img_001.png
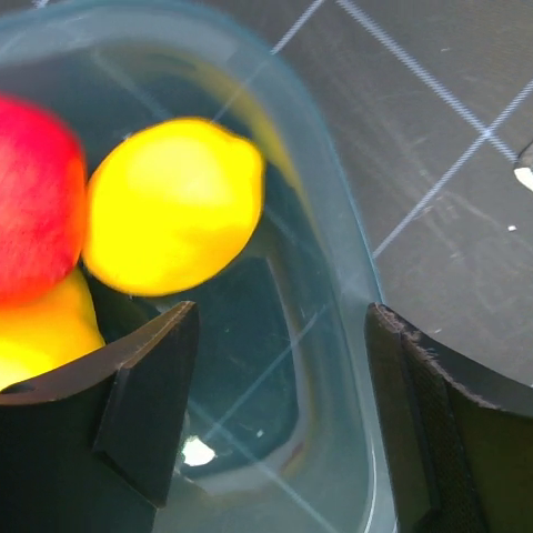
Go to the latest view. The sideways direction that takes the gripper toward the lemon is left.
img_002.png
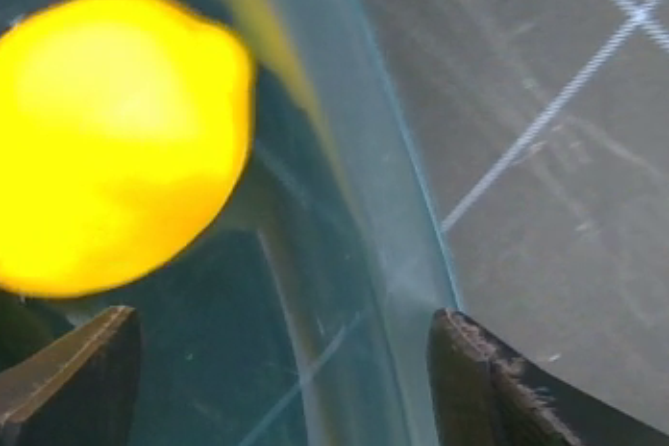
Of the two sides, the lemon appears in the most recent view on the left.
